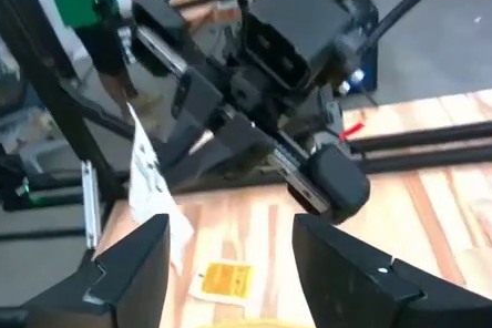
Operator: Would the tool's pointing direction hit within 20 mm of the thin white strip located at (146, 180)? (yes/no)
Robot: No.
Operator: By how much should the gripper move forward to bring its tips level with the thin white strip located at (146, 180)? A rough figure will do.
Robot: Around 80 mm.
